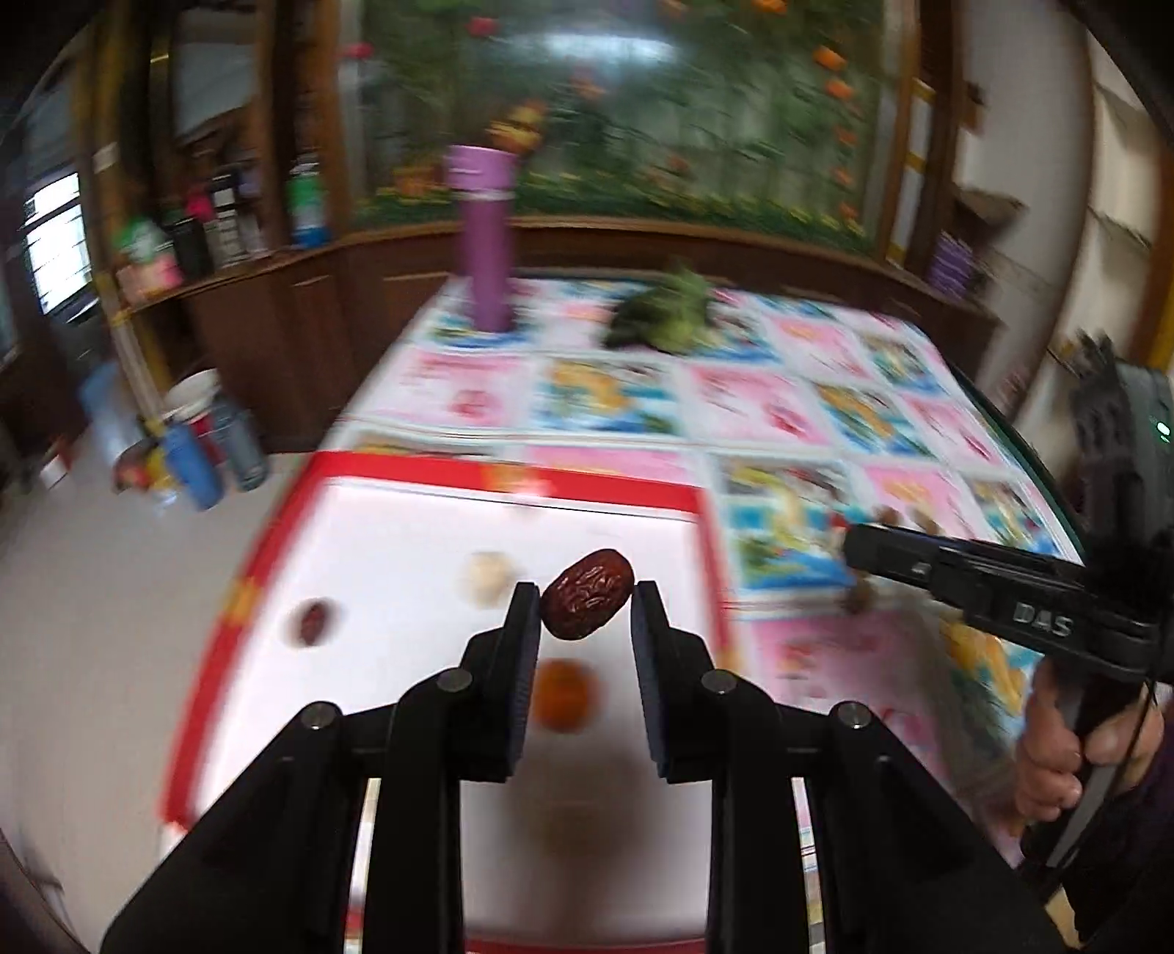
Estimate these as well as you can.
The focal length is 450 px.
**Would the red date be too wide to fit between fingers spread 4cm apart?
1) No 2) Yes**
1

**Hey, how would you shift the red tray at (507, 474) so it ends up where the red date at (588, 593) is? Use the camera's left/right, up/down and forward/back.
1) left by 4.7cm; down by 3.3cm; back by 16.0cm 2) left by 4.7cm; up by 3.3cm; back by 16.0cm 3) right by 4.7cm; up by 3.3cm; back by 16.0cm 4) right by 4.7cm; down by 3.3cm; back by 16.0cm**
4

